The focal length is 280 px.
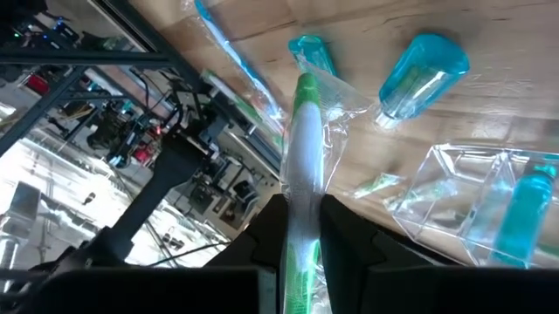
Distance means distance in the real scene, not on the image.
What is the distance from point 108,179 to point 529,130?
483.0 centimetres

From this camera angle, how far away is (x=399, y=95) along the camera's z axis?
0.198m

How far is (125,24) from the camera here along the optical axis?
1.430ft

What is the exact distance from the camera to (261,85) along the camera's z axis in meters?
0.359

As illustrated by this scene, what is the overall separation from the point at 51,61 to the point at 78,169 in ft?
14.680

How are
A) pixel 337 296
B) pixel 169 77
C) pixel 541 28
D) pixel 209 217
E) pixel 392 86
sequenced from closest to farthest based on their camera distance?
pixel 337 296 < pixel 541 28 < pixel 392 86 < pixel 169 77 < pixel 209 217

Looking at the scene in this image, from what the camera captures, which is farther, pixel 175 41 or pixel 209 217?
pixel 209 217

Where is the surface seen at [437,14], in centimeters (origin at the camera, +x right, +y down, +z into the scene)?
(8.8, -8.2, 15.8)

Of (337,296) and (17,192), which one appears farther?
(17,192)

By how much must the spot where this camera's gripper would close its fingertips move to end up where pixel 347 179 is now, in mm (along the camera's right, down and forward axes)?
(106, 16, 391)

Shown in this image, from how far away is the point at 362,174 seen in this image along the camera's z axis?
0.438 metres

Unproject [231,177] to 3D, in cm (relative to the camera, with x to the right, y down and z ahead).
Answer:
(-87.7, 32.1, 501.3)

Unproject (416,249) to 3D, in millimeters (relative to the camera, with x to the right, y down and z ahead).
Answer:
(269, 181, 562)

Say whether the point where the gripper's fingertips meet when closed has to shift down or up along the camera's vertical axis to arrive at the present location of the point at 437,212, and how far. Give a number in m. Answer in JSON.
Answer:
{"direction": "down", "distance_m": 0.050}

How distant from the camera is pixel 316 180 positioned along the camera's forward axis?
8.9 centimetres

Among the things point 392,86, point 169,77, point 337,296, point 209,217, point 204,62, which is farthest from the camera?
point 209,217

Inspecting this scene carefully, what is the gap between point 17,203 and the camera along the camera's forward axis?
3477 millimetres

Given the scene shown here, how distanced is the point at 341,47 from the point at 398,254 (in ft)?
0.651

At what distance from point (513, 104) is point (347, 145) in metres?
0.213

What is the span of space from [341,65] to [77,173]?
15.701ft

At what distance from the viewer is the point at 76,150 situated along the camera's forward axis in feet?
12.890

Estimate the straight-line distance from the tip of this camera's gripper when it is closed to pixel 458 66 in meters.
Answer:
0.123

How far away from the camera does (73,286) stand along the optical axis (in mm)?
35

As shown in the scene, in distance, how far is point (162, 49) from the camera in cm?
43.4

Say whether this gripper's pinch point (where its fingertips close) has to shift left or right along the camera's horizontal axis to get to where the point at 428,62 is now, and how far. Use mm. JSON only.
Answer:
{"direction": "right", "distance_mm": 76}

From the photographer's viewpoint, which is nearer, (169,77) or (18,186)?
(169,77)

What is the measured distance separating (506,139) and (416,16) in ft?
0.388
